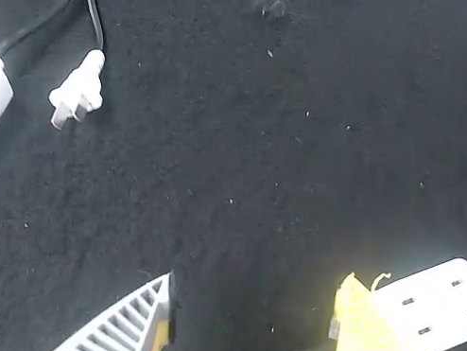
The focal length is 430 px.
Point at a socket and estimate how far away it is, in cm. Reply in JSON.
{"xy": [437, 307], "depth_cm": 16.6}
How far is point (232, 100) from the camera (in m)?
0.232
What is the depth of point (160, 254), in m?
0.190
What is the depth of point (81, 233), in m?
0.191
